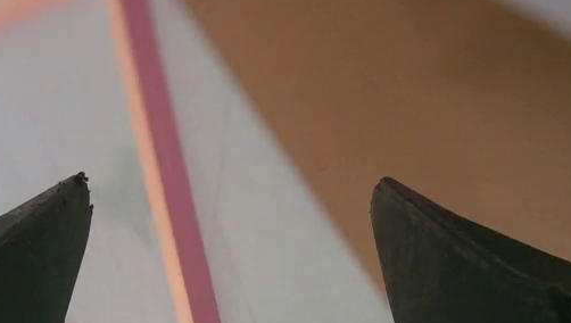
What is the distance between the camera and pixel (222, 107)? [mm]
254

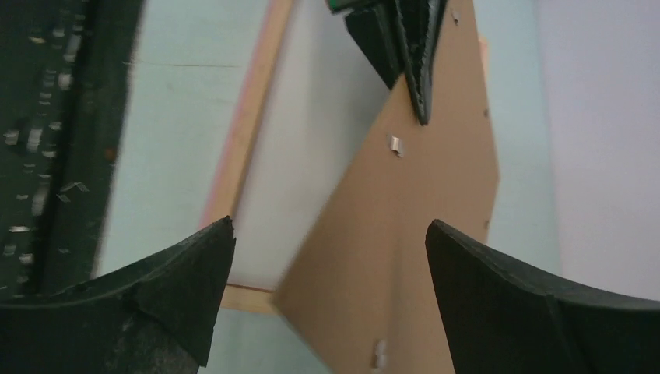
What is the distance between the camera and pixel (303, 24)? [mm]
337

